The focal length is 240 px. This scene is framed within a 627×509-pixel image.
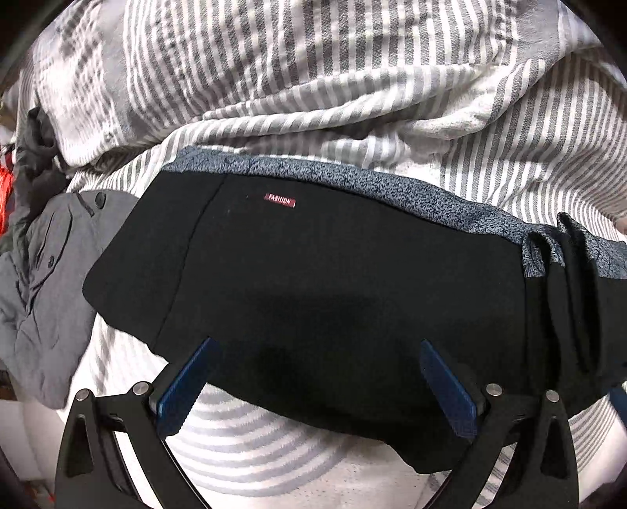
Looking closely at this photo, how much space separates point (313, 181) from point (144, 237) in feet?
0.544

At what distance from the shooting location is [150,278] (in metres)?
0.174

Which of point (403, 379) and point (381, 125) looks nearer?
point (403, 379)

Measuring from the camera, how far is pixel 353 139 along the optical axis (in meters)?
0.204

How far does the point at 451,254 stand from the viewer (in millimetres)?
155

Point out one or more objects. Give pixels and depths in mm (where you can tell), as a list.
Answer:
- blue-grey speckled waistband (392, 188): 175 mm
- rumpled grey-and-white striped blanket (314, 78)
- small red label (280, 201): 184 mm
- grey garment (43, 274)

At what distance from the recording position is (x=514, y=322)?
13.0 centimetres

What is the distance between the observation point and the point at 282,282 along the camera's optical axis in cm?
16.2

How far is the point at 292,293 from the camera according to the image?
159 mm

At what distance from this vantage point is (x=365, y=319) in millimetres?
148

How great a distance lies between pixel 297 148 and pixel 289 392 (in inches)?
8.09

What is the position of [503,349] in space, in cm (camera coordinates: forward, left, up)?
(12.6, -14.0, -5.9)

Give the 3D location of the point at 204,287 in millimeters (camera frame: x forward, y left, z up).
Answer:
(167, 79, -15)

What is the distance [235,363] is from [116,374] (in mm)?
135

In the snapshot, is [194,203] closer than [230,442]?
No

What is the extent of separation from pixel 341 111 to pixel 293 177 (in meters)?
0.076

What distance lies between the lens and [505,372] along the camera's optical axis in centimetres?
11.9
